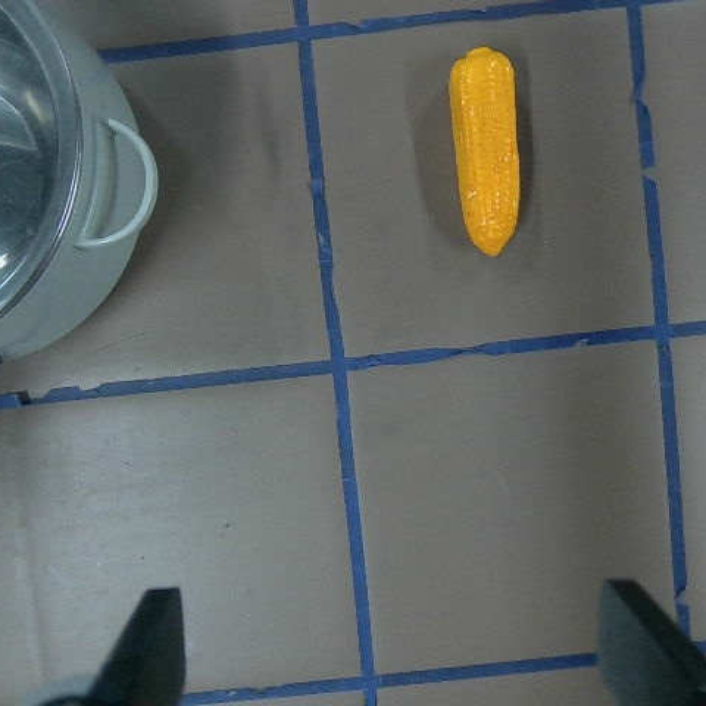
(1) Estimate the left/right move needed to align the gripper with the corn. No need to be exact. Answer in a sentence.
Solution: I'd say 0.09 metres to the right.
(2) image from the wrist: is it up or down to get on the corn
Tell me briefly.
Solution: Needs to go up.
